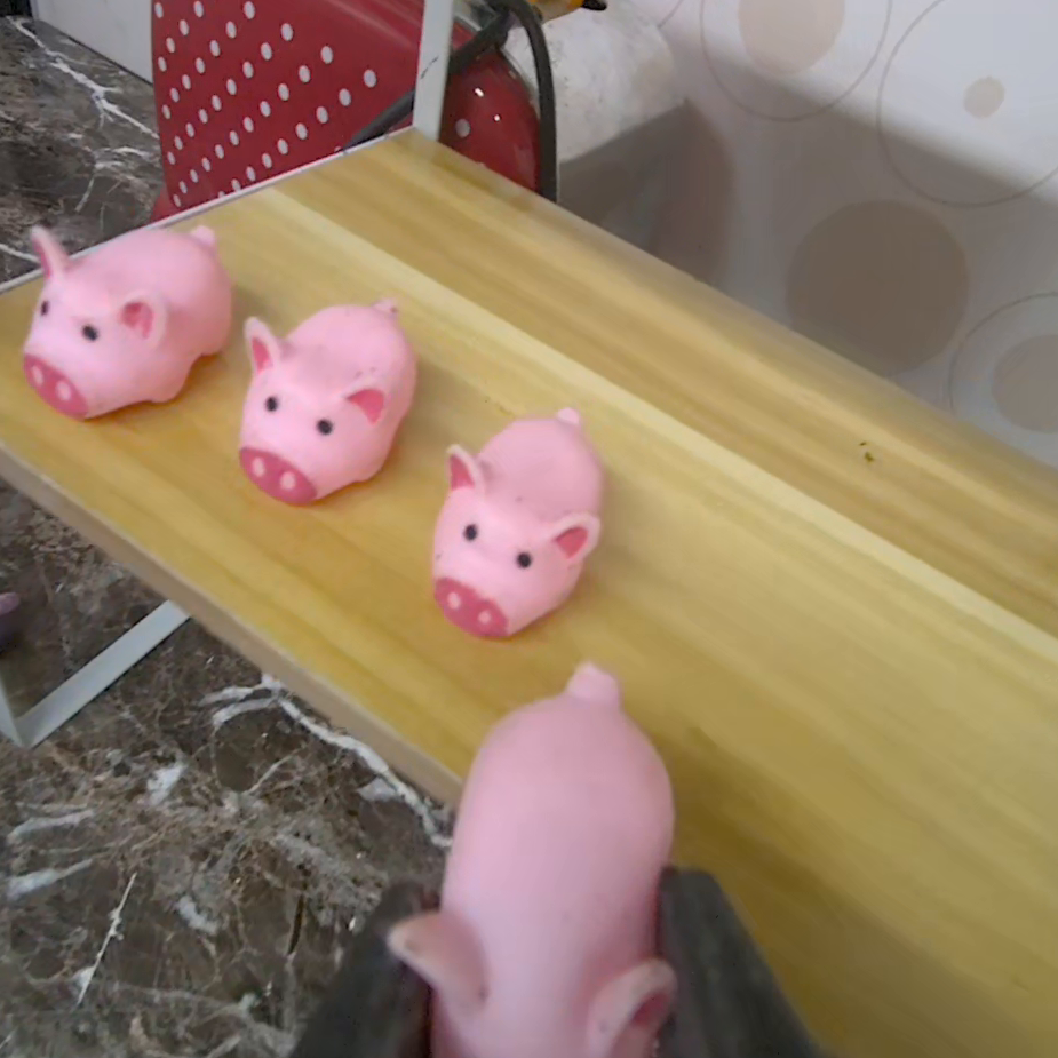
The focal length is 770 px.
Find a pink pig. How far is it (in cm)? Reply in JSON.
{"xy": [137, 305], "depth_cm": 15.7}
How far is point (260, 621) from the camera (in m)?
0.146
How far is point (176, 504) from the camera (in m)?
0.159
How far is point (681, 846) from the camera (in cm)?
13.6
